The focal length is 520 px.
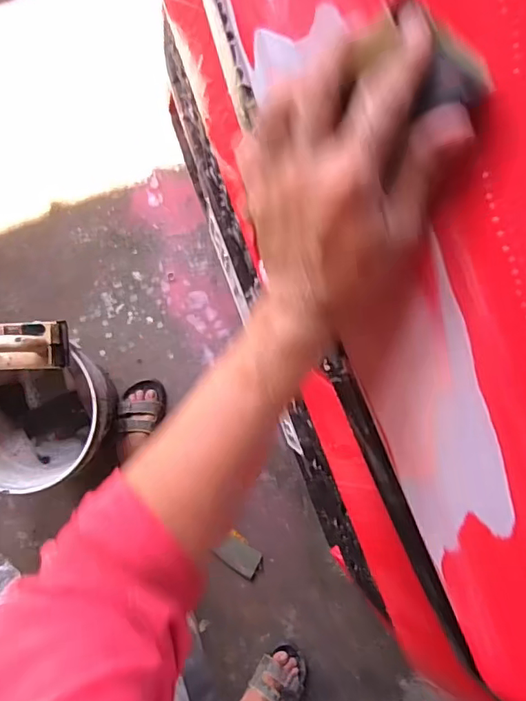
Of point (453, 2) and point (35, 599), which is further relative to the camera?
point (453, 2)

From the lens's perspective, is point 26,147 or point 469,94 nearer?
point 469,94

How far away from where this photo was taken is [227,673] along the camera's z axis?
1187 mm

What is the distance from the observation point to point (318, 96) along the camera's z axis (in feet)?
1.013

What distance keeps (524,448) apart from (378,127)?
8.12 inches

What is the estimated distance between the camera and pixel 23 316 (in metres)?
1.219

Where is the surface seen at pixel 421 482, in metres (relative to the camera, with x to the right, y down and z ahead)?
(0.108, 0.095, 0.375)

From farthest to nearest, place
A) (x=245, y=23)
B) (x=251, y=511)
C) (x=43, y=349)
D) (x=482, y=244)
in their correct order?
1. (x=251, y=511)
2. (x=43, y=349)
3. (x=245, y=23)
4. (x=482, y=244)

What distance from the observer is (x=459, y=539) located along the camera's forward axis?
1.208 feet

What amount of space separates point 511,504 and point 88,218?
1.149 metres

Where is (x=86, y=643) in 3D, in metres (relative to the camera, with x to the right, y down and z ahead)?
(-0.093, 0.155, 0.248)

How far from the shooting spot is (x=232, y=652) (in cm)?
120.0

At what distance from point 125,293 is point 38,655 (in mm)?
1072

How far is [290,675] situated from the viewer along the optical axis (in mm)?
1161

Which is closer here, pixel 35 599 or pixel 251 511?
pixel 35 599

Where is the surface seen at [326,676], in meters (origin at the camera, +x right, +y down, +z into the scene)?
(0.147, 0.789, 1.206)

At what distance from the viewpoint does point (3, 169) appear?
4.173 ft

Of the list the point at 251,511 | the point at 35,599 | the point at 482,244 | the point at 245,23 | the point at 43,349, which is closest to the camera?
the point at 35,599

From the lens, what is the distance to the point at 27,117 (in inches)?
50.86

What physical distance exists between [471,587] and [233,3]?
44.5 cm

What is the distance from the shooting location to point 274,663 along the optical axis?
3.866 ft

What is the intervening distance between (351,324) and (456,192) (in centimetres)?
10.1

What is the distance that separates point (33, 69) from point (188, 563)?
1396mm
